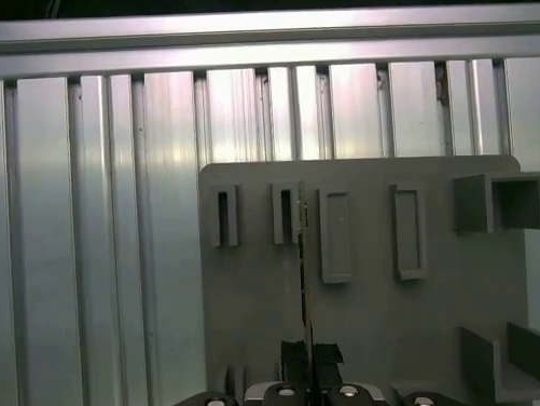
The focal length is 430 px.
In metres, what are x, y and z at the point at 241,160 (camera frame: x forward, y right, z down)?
(0.274, -0.018, -0.027)

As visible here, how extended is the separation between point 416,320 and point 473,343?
3.5cm

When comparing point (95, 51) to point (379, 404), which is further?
point (95, 51)

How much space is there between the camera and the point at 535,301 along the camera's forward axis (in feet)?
0.904

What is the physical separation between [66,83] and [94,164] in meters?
0.055

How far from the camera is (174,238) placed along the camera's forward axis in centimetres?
27.2

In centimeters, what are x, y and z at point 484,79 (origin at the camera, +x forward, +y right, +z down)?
(27.9, 14.3, -8.2)

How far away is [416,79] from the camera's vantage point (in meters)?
0.278

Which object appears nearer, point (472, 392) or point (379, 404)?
point (379, 404)

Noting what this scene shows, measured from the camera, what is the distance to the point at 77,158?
0.898 feet

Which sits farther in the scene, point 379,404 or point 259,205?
point 259,205

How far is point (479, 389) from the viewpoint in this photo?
0.807 ft

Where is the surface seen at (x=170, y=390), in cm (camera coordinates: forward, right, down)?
(27.0, -6.2, 11.7)

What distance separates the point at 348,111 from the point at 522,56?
12.6 cm

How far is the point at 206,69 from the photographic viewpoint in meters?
0.277

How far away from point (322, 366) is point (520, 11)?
10.83 inches

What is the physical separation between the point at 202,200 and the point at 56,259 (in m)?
0.100

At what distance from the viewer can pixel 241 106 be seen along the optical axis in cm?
27.6

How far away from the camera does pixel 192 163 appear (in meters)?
0.273

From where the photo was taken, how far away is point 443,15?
27.7 centimetres

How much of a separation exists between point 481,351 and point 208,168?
0.631 feet
